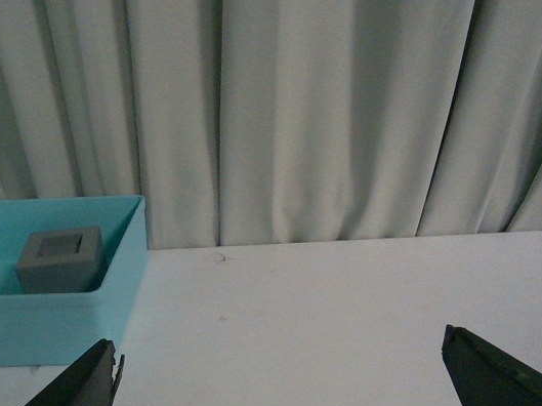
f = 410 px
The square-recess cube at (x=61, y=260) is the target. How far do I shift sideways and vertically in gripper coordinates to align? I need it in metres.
left 0.209 m; down 0.183 m
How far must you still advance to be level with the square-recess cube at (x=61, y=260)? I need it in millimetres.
337 mm
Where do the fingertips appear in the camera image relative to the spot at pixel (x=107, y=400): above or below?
above
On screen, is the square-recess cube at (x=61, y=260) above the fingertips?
yes
